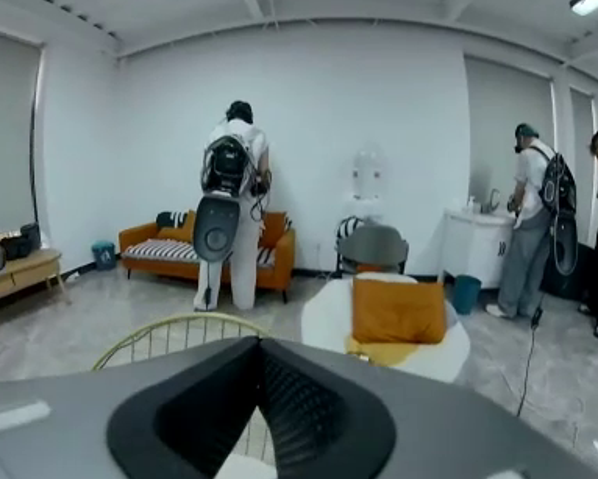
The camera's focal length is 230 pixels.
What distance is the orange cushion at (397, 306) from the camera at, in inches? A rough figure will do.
That's 53 inches.
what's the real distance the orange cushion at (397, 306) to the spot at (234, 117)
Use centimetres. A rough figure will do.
Looks like 174 centimetres.
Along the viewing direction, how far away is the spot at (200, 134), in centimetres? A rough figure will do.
It's about 238 centimetres away.
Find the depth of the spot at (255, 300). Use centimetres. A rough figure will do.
Maybe 204 centimetres.
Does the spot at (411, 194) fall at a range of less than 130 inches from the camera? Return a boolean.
True
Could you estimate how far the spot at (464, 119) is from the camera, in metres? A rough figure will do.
2.15 metres.
